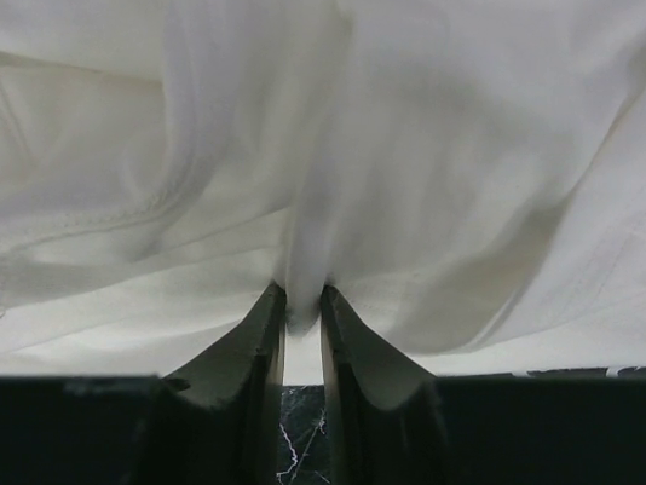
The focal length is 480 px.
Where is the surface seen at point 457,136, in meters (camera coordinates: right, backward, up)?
(0.030, -0.107, 0.024)

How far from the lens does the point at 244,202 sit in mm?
114

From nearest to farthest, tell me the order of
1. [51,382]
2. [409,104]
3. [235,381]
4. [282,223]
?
1. [51,382]
2. [235,381]
3. [409,104]
4. [282,223]

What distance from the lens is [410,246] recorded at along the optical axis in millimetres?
129

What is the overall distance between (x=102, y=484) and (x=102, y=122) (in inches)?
3.48

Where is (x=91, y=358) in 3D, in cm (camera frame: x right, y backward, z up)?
(-8.3, -16.7, -4.2)

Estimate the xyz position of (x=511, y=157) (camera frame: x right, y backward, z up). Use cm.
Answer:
(4.3, -10.9, 1.9)

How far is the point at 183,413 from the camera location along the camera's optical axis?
41 millimetres

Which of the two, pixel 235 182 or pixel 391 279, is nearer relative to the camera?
pixel 235 182

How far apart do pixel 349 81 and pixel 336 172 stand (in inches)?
0.84

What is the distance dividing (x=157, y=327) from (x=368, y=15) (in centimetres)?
11.5

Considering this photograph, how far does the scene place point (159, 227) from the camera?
109 millimetres

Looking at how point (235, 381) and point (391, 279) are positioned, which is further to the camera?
point (391, 279)

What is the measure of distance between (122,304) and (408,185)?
9.1 cm

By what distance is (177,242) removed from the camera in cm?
11.9

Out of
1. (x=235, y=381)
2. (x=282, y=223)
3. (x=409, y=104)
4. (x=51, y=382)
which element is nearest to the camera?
(x=51, y=382)

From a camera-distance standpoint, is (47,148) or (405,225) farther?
(405,225)

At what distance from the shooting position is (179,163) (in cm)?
9.7

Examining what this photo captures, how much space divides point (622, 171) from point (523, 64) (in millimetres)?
40

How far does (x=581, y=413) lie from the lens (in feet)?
0.111

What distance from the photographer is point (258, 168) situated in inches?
4.26

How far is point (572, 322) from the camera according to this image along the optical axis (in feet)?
0.504

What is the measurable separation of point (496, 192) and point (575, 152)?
1.9cm
